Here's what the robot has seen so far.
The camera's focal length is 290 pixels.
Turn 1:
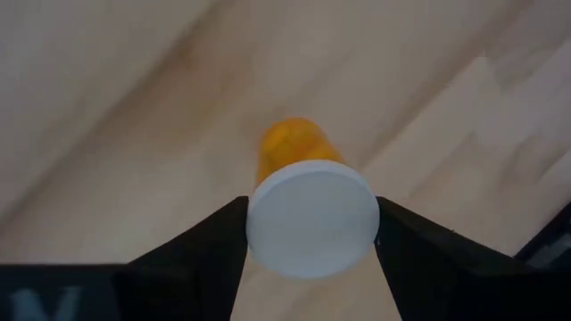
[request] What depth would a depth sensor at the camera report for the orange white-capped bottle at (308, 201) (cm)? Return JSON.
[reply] {"estimate_cm": 8.8}
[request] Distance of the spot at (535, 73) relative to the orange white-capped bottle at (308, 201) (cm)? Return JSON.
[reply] {"estimate_cm": 24.2}
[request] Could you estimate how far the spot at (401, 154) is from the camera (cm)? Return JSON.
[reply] {"estimate_cm": 21.1}
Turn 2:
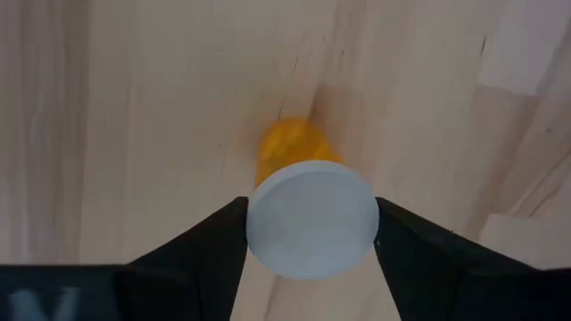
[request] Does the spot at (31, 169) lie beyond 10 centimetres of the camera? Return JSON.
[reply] {"estimate": true}
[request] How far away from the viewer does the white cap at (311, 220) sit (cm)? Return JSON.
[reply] {"estimate_cm": 8.9}
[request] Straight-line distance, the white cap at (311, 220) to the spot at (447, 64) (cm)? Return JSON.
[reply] {"estimate_cm": 12.9}
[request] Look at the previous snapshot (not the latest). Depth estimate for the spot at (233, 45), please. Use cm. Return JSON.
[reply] {"estimate_cm": 16.1}
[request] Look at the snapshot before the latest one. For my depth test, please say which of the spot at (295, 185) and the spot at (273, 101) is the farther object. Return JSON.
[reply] {"estimate": "spot at (273, 101)"}
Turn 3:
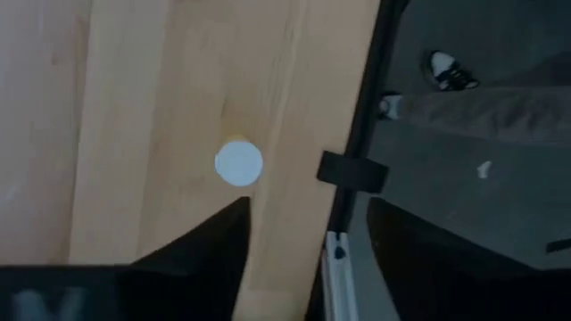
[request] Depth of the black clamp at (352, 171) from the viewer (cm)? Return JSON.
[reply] {"estimate_cm": 23.8}
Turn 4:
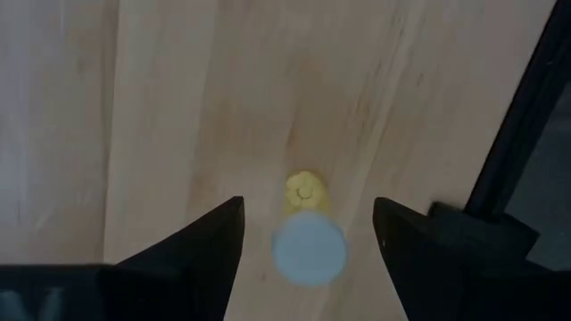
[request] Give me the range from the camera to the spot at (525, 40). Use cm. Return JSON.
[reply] {"estimate_cm": 13.5}
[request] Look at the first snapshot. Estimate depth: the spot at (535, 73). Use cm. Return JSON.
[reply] {"estimate_cm": 22.1}
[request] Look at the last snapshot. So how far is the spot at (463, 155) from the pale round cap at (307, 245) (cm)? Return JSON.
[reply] {"estimate_cm": 10.6}
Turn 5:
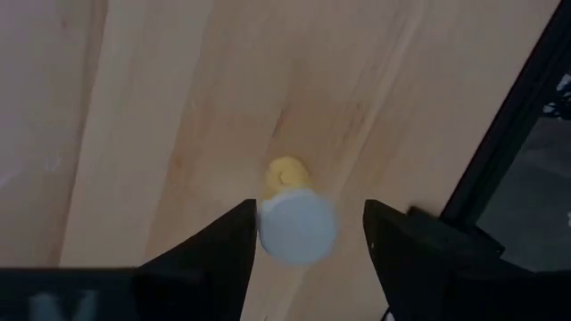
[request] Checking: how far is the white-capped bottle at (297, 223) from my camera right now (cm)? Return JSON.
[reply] {"estimate_cm": 9.6}
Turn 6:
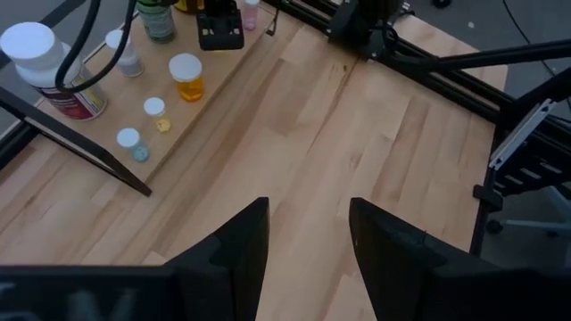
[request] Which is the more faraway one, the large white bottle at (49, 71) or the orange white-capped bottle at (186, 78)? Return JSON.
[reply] {"estimate": "orange white-capped bottle"}
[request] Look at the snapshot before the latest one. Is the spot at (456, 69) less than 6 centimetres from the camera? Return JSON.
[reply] {"estimate": false}
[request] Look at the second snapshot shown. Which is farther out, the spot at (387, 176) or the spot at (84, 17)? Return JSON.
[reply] {"estimate": "spot at (387, 176)"}
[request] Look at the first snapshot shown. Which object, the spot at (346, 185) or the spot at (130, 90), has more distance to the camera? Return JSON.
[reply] {"estimate": "spot at (130, 90)"}
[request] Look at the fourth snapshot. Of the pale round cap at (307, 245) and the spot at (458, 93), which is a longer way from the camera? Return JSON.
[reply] {"estimate": "spot at (458, 93)"}
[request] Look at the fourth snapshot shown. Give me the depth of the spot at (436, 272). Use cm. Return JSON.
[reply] {"estimate_cm": 7.0}
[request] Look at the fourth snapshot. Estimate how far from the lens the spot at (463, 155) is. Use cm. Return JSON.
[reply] {"estimate_cm": 15.1}
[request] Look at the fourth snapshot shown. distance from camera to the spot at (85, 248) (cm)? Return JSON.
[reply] {"estimate_cm": 17.3}
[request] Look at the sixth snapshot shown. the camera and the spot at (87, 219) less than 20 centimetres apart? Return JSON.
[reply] {"estimate": false}
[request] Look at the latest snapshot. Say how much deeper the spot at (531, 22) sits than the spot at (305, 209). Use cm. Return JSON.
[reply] {"estimate_cm": 176.6}
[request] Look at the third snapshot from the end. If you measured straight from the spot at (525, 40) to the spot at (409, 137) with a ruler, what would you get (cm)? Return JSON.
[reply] {"estimate_cm": 6.8}
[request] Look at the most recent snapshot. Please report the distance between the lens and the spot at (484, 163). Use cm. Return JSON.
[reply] {"estimate_cm": 58.4}
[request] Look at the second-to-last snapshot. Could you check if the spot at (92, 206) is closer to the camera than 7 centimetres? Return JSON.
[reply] {"estimate": false}
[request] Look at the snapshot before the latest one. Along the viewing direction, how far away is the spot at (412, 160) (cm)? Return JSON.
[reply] {"estimate_cm": 15.4}
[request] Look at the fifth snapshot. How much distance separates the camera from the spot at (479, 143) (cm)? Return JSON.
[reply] {"estimate_cm": 15.2}
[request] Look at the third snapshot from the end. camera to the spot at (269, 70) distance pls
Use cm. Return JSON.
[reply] {"estimate_cm": 14.3}
